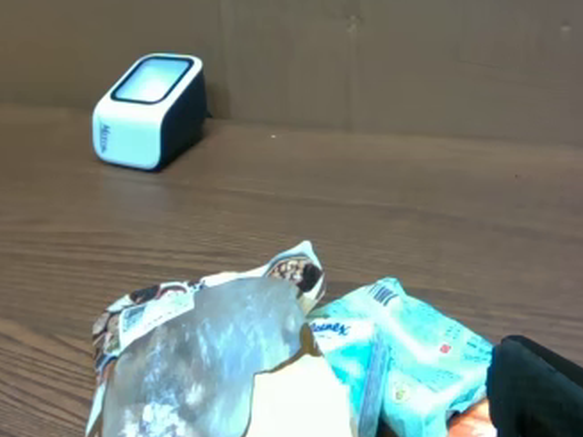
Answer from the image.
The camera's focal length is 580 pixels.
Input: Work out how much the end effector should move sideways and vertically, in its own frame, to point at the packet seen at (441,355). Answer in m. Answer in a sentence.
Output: The alignment correction needed for the packet seen at (441,355) in the tool frame is 0.119 m right and 0.152 m down.
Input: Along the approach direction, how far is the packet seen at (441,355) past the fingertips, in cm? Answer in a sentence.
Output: In the pointing direction, the distance still to close between the jaws and the packet seen at (441,355) is 15.9 cm.
